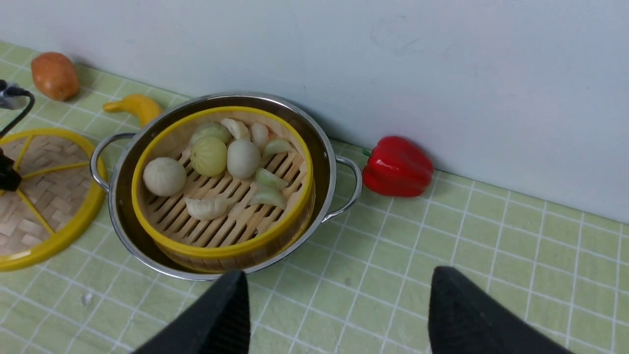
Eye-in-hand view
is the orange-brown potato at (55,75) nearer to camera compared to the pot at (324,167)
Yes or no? No.
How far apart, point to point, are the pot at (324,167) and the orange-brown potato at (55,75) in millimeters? 458 mm.
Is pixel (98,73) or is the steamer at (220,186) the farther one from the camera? Pixel (98,73).
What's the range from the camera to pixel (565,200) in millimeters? 597 mm.
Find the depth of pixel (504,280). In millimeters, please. 550 mm.
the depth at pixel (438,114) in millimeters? 552 mm.
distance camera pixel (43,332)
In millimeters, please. 534 mm.
